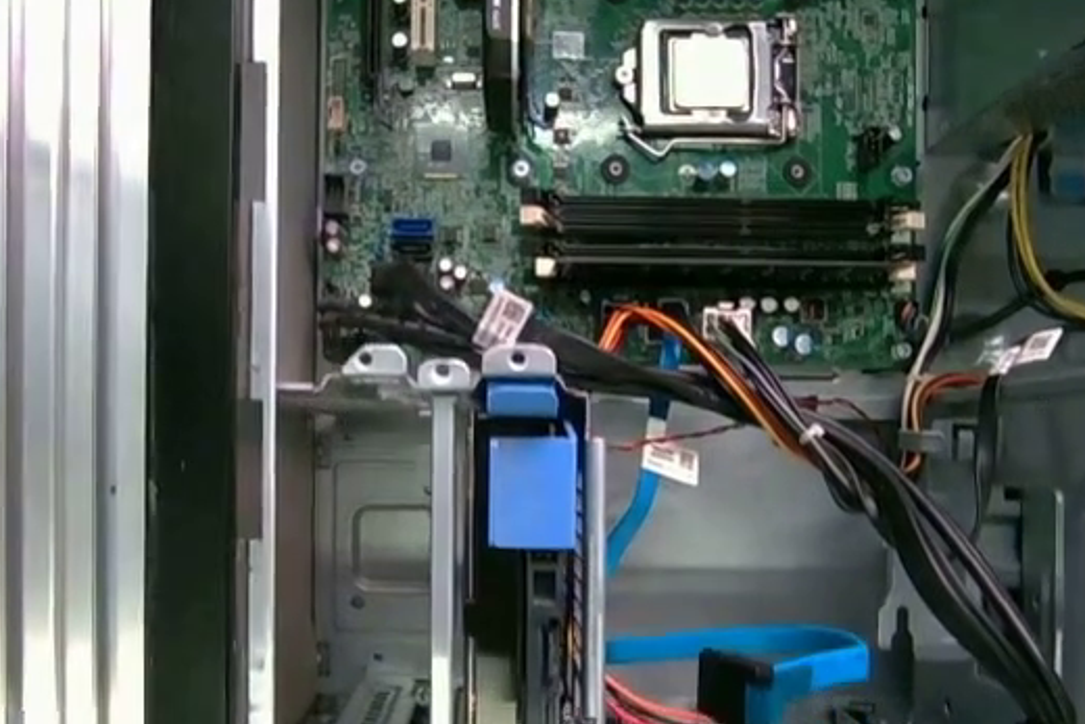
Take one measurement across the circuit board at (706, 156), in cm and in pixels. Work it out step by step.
Physical size ≈ 24.2 cm
Edges: (324, 156), (914, 156)
Size in pixels = 914 - 324 = 590 px
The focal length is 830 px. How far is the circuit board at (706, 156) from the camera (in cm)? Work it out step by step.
Distance = focal length · physical size / size in pixels = 830 · 24.2 / 590 = 34.0 cm
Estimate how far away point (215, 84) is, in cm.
17.9
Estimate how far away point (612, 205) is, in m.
0.33
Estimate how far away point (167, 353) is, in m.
0.18
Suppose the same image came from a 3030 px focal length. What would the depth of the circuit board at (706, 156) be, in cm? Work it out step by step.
Distance = focal length · physical size / size in pixels = 3030 · 24.2 / 590 = 124.3 cm
